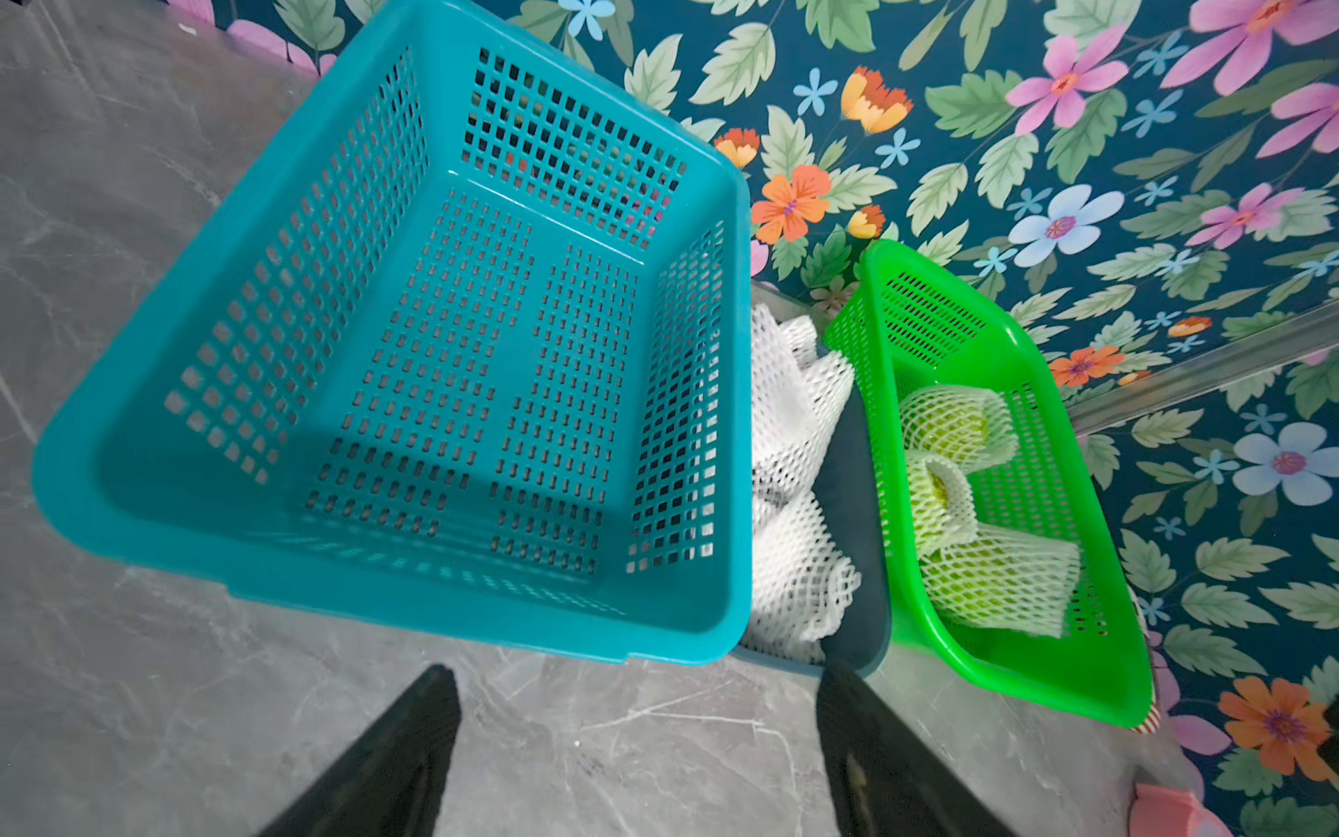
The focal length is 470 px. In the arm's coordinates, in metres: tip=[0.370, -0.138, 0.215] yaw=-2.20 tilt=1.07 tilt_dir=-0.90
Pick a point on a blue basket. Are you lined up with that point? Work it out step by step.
Blue basket: at (109, 508)
Going straight down, the gripper lands at: (480, 706)
Error right in the picture ≈ -0.135 m
Error up in the picture ≈ 0.046 m
Picture right, in the arm's axes = (cos(yaw), sin(yaw)) = (cos(-2.20), sin(-2.20)) = (-0.589, -0.808)
Picture up, in the arm's axes = (-sin(yaw), cos(yaw)) = (0.808, -0.589)
Move = error right × picture right + error up × picture up = -0.135 × (-0.589, -0.808) + 0.046 × (0.808, -0.589) = (0.117, 0.082) m
Goal = tip + move = (0.370, -0.138) + (0.117, 0.082) = (0.487, -0.056) m
Length of the move = √(0.117² + 0.082²) = 0.143 m
Lined up (within 0.02 m)? 0.143 ≥ 0.02, so no
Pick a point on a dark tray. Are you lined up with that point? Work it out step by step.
Dark tray: at (848, 508)
Going straight down, the gripper lands at: (480, 706)
Error right in the picture ≈ 0.241 m
Error up in the picture ≈ 0.125 m
Picture right, in the arm's axes = (cos(yaw), sin(yaw)) = (cos(-2.20), sin(-2.20)) = (-0.589, -0.808)
Picture up, in the arm's axes = (-sin(yaw), cos(yaw)) = (0.808, -0.589)
Move = error right × picture right + error up × picture up = 0.241 × (-0.589, -0.808) + 0.125 × (0.808, -0.589) = (-0.041, -0.268) m
Goal = tip + move = (0.370, -0.138) + (-0.041, -0.268) = (0.329, -0.406) m
Length of the move = √((-0.041)² + (-0.268)²) = 0.271 m
Lined up (within 0.02 m)? 0.271 ≥ 0.02, so no
